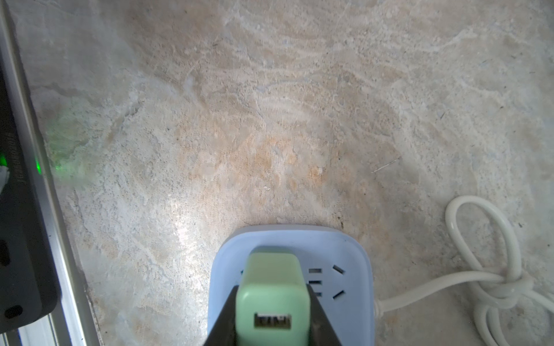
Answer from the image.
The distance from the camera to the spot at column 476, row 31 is 17 centimeters.
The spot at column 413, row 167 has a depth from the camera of 15 centimeters.
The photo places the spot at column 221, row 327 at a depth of 7 centimeters.
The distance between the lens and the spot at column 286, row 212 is 15 centimeters.
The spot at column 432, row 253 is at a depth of 15 centimeters.
